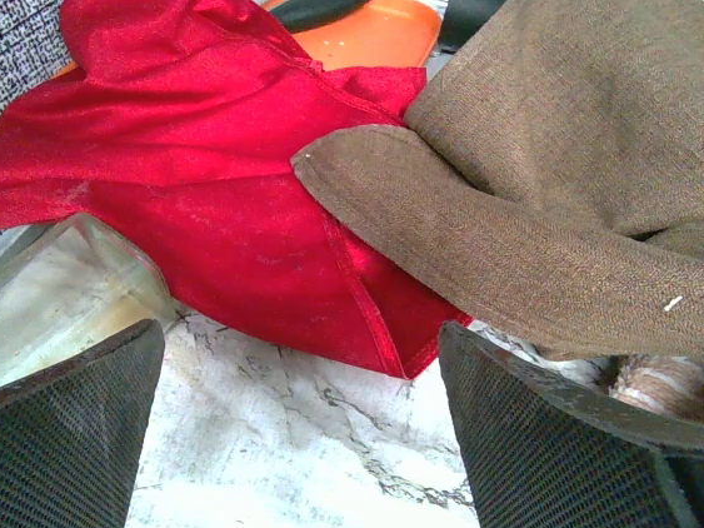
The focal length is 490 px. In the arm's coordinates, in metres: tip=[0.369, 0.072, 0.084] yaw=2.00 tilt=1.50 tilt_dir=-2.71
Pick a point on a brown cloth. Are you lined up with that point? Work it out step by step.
Brown cloth: at (542, 194)
Going straight down, the gripper lands at: (281, 419)
Gap right in the image: about 0.133 m
Gap up in the image: about 0.110 m
Image right, in the arm's axes = (cos(yaw), sin(yaw)) = (cos(2.00), sin(2.00)) = (-0.416, 0.909)
Image up, in the arm's axes = (-sin(yaw), cos(yaw)) = (-0.909, -0.416)
Move = gap right * image right + gap up * image up = 0.133 * (-0.416, 0.909) + 0.110 * (-0.909, -0.416) = (-0.155, 0.075) m
Goal = tip + move = (0.369, 0.072) + (-0.155, 0.075) = (0.214, 0.147) m
Distance to move = sqrt((-0.155)^2 + 0.075^2) = 0.172 m
Lined up (within 0.02 m)? 0.172 >= 0.02, so no
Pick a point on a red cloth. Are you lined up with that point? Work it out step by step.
Red cloth: at (169, 139)
Going straight down, the gripper lands at: (281, 419)
Gap right in the image: about -0.073 m
Gap up in the image: about 0.164 m
Image right, in the arm's axes = (cos(yaw), sin(yaw)) = (cos(2.00), sin(2.00)) = (-0.416, 0.909)
Image up, in the arm's axes = (-sin(yaw), cos(yaw)) = (-0.909, -0.416)
Move = gap right * image right + gap up * image up = -0.073 * (-0.416, 0.909) + 0.164 * (-0.909, -0.416) = (-0.119, -0.135) m
Goal = tip + move = (0.369, 0.072) + (-0.119, -0.135) = (0.250, -0.063) m
Distance to move = sqrt((-0.119)^2 + (-0.135)^2) = 0.180 m
Lined up (within 0.02 m)? 0.180 >= 0.02, so no
